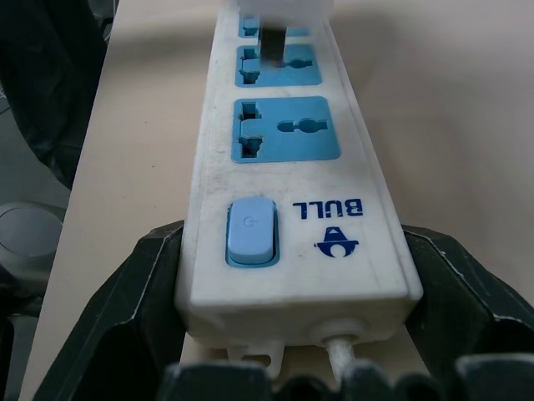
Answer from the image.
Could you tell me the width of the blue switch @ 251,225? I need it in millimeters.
11 mm
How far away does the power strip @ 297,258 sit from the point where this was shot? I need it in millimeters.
75 mm
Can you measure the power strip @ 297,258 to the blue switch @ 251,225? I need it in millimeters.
13 mm
